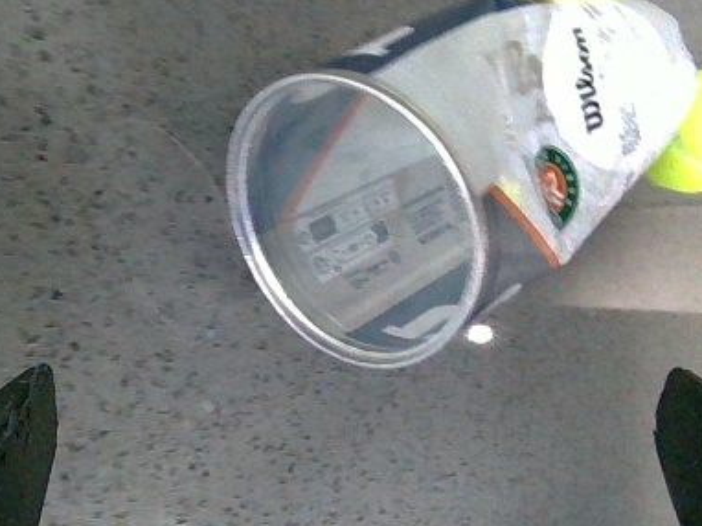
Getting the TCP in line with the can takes 2.9 centimetres right and 0.1 centimetres up.
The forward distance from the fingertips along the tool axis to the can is 7.2 centimetres.
